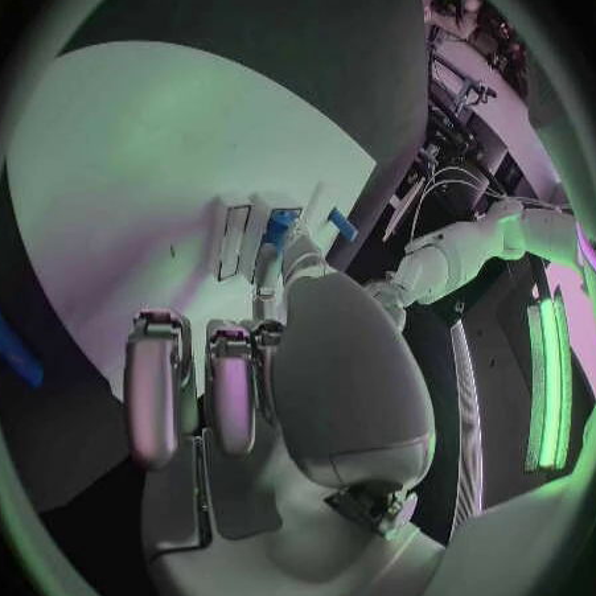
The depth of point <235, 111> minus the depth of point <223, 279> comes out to -6.9 cm.
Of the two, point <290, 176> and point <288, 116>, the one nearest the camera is point <288, 116>.
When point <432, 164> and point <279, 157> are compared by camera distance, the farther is point <432, 164>.
